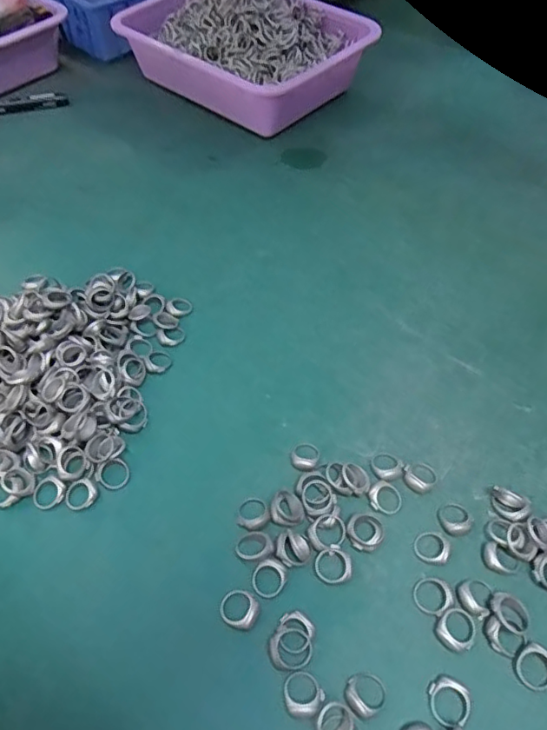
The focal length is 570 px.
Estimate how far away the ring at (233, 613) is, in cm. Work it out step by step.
Endpoints: (239, 589), (239, 631)
Physical size ≈ 2.6 cm
Size in pixels = 631 − 589 = 42 px
Depth = focal length × physical size / size in pixels = 570 × 2.6 / 42 = 35.3 cm
